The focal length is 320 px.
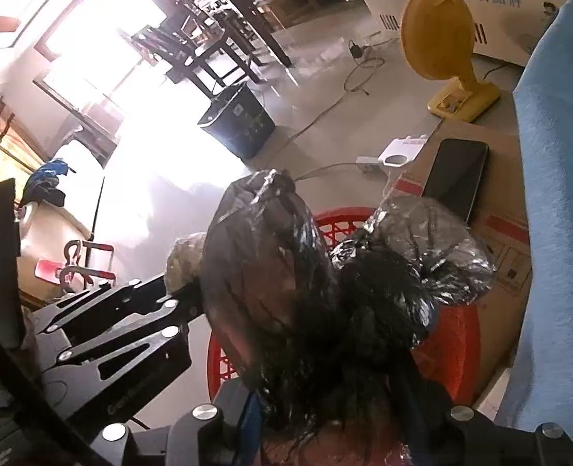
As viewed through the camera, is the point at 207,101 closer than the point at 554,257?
No

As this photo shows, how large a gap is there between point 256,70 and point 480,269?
250.6 centimetres

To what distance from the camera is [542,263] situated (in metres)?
0.132

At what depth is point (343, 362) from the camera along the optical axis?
0.093 m

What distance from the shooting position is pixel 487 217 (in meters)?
0.312

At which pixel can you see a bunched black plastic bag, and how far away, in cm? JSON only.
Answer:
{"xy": [302, 276], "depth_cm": 9.6}

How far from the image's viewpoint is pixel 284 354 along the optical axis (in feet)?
0.304

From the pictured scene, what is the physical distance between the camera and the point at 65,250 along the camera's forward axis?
2022mm

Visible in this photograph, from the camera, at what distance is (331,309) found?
0.097 metres

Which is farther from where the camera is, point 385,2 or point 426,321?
point 385,2

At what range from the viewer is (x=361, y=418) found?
3.23 inches

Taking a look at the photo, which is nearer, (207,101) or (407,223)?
(407,223)

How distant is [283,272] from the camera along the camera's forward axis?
9.6cm

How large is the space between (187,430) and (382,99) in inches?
52.61

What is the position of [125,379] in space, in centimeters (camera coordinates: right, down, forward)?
(-5.8, 4.8, 9.2)

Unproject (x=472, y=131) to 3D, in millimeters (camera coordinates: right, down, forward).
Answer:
(252, -150, 371)

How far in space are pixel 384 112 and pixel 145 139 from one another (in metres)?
2.968

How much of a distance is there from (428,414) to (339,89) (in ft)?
5.106
